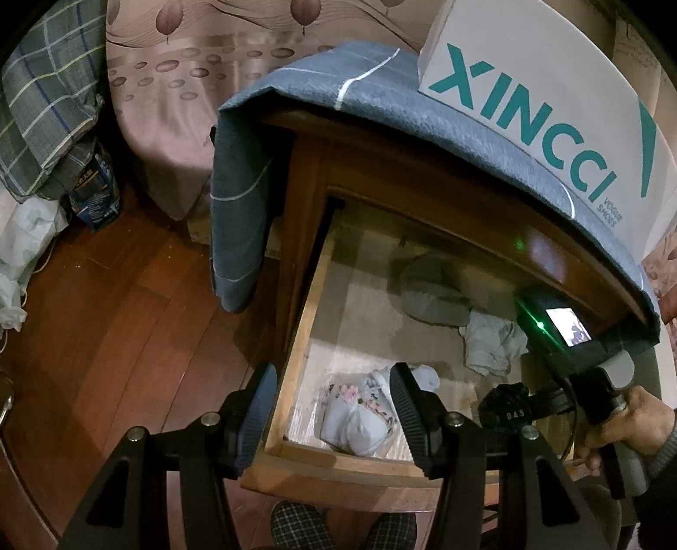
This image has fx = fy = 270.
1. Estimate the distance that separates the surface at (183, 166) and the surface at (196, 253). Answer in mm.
233 mm
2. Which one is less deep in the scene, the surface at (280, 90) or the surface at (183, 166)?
the surface at (280, 90)
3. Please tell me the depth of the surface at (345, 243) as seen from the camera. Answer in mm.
340 mm
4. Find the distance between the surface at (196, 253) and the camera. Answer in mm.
581 mm
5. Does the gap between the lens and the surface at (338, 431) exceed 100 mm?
yes
